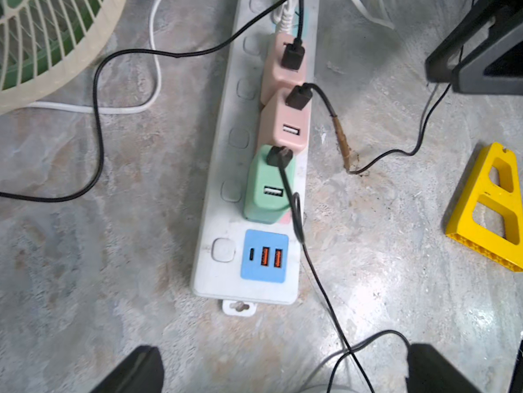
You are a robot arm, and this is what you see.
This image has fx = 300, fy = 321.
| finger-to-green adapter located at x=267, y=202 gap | 10 cm |
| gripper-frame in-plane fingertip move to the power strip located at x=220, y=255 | left 5 cm, then down 4 cm |
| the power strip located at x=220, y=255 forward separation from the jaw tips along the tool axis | 10 cm |
